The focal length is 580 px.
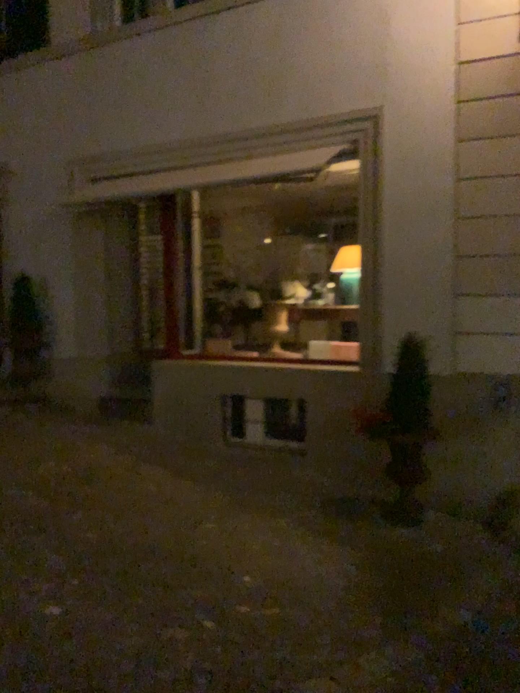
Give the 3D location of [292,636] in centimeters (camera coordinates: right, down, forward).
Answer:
(17, 154, 302)

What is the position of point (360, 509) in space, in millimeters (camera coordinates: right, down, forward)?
(824, 1383, 4754)

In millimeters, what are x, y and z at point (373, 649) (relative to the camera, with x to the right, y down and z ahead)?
(586, 1586, 2982)

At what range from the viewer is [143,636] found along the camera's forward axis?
2.90 m

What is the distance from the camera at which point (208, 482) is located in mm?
4996

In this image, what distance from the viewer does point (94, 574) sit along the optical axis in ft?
11.2

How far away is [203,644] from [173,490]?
6.34 feet

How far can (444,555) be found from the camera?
4.17m

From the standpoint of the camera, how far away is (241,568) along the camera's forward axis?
3611 millimetres

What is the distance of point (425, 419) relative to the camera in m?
4.57

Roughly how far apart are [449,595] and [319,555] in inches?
33.1

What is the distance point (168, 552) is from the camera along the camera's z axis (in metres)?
3.72

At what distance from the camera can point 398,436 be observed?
4566mm

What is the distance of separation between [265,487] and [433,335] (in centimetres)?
189

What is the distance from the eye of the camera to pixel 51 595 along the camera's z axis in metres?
3.16

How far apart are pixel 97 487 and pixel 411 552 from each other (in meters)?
2.46
